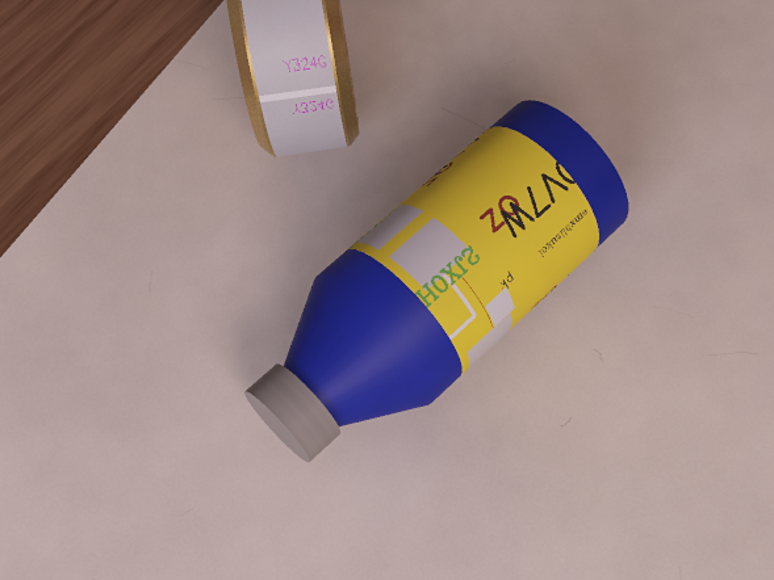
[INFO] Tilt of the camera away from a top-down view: 27 degrees
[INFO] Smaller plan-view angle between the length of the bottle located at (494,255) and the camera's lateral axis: 44 degrees
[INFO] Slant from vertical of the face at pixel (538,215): 57 degrees
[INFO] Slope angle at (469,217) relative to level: 3 degrees
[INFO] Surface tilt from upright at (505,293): 31 degrees
